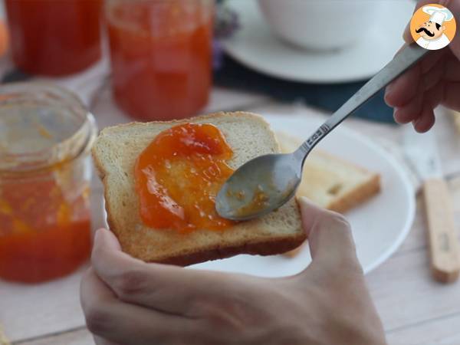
Could you tell me the width of the slice of toast located at column 195, row 241? Answer in meters. Answer: Around 0.094 m.
Tell which is farther away: the white saucer located at column 363, row 220 or the metal spoon located at column 287, row 168. Answer: The white saucer.
hey which is further back, the spoon handle located at column 366, row 92 or the bread in background located at column 331, row 179 Answer: The bread in background.
